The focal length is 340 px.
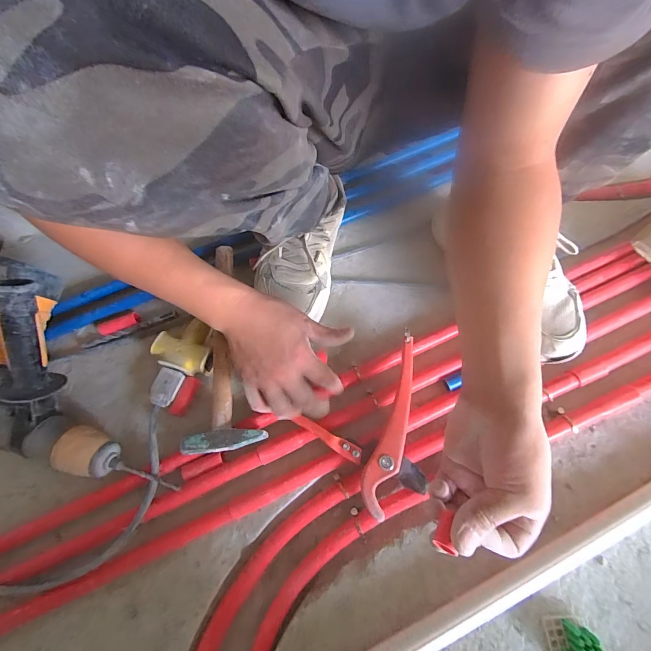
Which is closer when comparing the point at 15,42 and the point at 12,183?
the point at 15,42

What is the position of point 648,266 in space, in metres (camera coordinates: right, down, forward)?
(0.460, -0.084, 0.480)

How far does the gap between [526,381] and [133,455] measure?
1.543 feet

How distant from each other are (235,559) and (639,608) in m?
0.427

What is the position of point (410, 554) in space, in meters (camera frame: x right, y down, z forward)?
(0.095, 0.255, 0.375)

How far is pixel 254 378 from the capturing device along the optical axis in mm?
372

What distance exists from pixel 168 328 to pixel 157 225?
0.355 metres

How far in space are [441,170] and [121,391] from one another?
2.092ft

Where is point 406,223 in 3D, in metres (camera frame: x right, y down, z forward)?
(0.142, -0.178, 0.589)

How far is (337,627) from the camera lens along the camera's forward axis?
351 mm

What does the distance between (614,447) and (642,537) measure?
93mm

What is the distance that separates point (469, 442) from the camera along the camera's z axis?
0.288 m

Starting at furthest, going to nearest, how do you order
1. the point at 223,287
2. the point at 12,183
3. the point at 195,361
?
the point at 195,361, the point at 223,287, the point at 12,183

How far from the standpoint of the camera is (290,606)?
37.2cm

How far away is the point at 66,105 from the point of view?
0.118 m

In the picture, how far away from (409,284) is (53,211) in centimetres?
45.7

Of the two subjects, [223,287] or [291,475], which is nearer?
[223,287]

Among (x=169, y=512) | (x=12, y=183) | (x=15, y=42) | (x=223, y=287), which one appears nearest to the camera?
(x=15, y=42)

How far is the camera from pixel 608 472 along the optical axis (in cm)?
40.1

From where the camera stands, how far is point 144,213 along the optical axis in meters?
0.179

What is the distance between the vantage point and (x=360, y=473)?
0.413 metres

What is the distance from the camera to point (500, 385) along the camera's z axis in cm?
27.9

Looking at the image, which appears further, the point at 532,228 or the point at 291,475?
the point at 291,475
